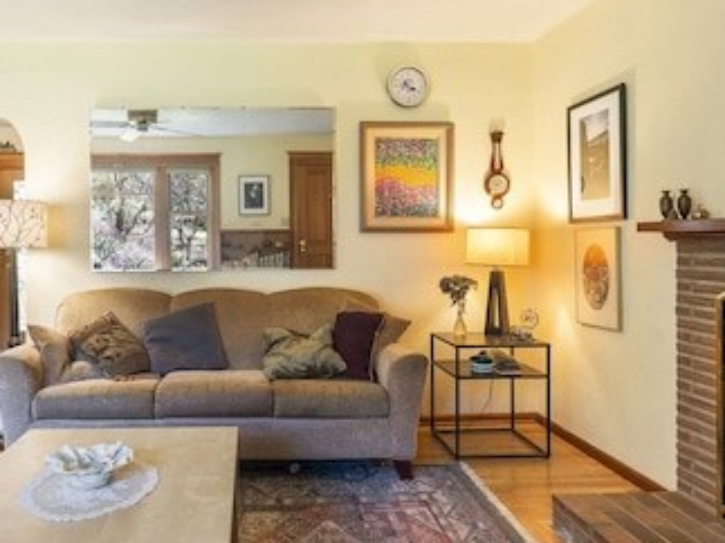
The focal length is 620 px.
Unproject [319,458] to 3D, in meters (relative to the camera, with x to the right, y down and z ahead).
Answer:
(-0.24, 0.95, 3.19)

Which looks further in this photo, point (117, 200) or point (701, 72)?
point (117, 200)

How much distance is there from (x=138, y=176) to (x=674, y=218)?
2951 millimetres

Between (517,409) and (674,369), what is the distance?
1478 mm

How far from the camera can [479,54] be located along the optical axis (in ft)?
13.5

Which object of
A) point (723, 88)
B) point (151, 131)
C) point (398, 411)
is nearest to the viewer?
point (723, 88)

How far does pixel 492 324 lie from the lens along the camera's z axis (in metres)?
3.89

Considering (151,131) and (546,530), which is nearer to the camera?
(546,530)

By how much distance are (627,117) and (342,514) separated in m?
2.35

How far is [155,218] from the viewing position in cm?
384

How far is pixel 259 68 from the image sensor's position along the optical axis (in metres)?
3.92

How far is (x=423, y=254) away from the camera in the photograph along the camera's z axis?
412cm

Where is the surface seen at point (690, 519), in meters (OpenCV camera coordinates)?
(1.17, 0.90, 2.51)

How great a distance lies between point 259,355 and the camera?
365 cm

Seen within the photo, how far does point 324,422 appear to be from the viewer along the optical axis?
3.17 m

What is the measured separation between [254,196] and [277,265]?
48 cm

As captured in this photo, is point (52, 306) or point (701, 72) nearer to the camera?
point (701, 72)

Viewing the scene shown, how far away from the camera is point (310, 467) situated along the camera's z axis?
10.9 feet

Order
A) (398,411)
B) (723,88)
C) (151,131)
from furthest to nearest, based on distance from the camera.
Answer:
1. (151,131)
2. (398,411)
3. (723,88)

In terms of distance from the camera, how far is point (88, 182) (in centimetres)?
380

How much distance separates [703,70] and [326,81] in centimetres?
209

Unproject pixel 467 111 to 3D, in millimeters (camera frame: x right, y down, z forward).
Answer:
(656, -1054, 4115)

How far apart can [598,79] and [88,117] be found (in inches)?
120
